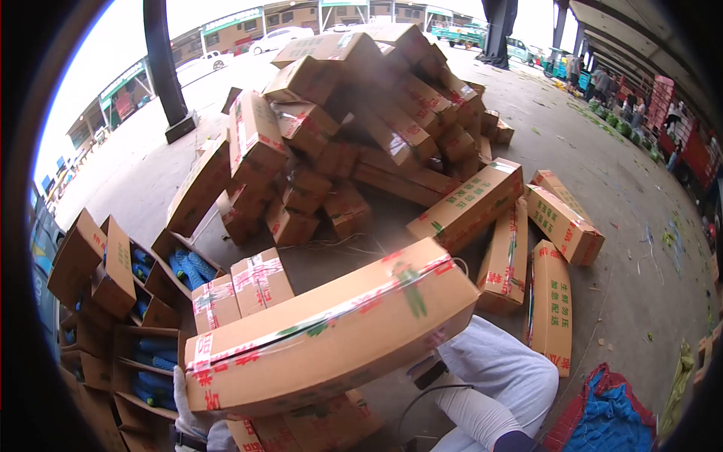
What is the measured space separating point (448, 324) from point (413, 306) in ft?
0.219

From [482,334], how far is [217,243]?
1120mm

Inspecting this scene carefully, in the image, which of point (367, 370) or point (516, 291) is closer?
point (367, 370)

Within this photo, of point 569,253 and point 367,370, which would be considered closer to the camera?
point 367,370

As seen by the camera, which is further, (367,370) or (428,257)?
(428,257)

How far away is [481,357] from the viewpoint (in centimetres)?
46.7

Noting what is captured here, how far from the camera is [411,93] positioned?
0.786 metres

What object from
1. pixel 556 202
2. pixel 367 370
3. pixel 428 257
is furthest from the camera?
pixel 556 202

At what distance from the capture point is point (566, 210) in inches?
27.50

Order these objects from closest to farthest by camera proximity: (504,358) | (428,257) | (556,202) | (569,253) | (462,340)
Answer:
(428,257) < (504,358) < (462,340) < (569,253) < (556,202)

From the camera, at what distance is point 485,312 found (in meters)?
0.713

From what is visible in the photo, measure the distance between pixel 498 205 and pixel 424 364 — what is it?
26.01 inches

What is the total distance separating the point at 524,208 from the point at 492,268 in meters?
0.375

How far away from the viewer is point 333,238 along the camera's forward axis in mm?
901

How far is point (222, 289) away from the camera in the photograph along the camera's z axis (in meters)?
0.498

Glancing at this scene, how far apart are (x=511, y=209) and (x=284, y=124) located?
951mm

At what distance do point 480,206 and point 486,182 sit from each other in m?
0.114

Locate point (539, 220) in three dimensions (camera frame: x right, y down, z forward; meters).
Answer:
(0.698, -0.045, 0.855)

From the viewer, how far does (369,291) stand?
13.18 inches

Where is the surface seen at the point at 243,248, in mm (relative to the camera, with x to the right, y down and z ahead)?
(-607, 77, 880)

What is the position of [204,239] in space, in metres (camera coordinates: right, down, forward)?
(-0.876, 0.047, 0.892)

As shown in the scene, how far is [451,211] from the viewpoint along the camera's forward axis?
2.541 feet

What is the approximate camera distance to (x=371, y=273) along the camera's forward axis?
367mm
